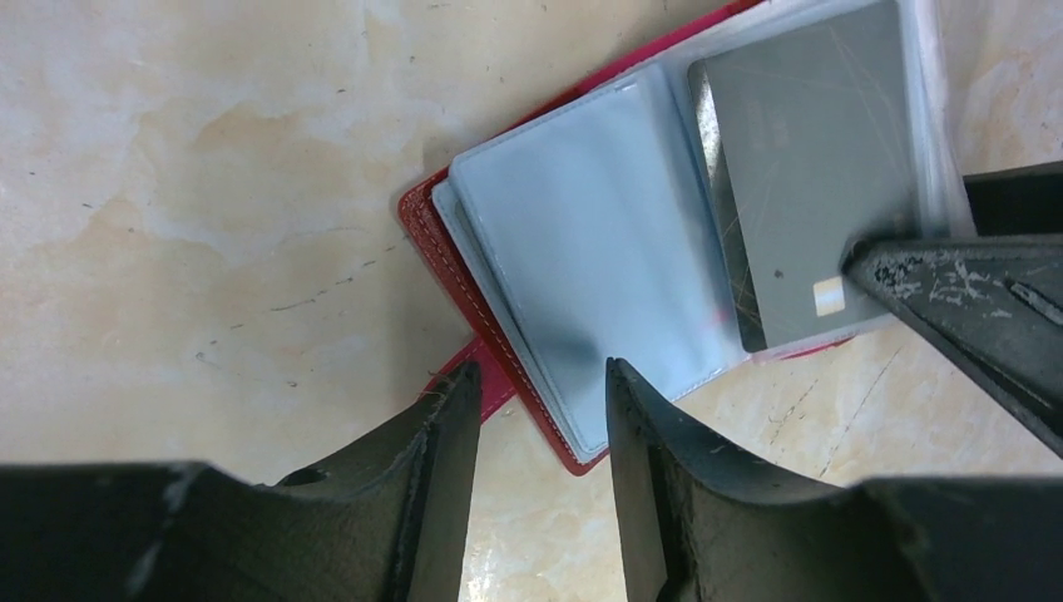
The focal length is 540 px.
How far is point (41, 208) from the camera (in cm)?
10.7
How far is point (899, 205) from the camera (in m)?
0.149
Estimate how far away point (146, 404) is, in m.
0.123
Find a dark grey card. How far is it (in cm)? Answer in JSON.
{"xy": [799, 94], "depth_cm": 14.0}
